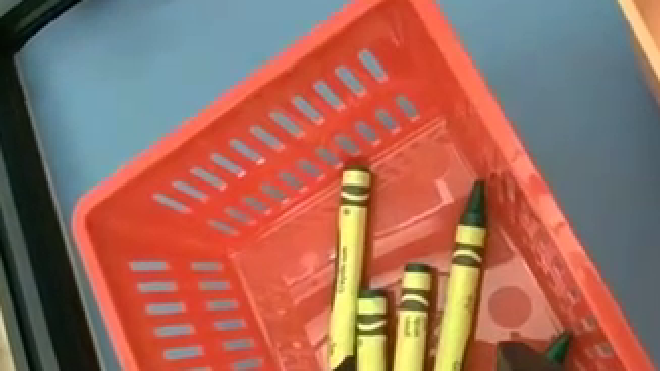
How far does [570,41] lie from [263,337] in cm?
13.4

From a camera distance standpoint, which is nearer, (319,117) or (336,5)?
(319,117)

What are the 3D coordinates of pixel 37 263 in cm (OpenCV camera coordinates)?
(-11.0, 3.0, 24.6)

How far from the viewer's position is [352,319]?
0.652 feet

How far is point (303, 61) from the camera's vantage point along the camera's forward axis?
0.168 metres

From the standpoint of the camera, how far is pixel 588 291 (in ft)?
0.423

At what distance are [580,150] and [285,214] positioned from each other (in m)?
0.094

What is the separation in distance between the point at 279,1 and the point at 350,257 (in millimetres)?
100

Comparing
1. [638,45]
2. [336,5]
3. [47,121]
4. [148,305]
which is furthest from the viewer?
[47,121]

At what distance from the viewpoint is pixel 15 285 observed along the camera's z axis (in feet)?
0.805

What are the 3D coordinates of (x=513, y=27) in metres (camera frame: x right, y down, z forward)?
(0.057, -0.048, 0.207)

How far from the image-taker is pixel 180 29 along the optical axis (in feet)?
0.844

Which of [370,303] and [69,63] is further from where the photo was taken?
[69,63]

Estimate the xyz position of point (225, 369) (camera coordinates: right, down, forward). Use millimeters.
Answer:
(-32, 56, 193)

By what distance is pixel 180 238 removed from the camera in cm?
20.6

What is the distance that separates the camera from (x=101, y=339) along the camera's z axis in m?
0.248

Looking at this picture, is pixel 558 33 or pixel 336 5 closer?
pixel 558 33

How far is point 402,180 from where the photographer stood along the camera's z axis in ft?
0.682

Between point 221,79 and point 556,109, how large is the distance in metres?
0.119

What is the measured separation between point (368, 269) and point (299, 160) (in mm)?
40

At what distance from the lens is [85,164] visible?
265mm

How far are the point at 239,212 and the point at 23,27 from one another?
142 mm

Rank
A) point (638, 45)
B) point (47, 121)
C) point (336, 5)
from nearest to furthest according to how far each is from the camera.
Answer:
point (638, 45), point (336, 5), point (47, 121)
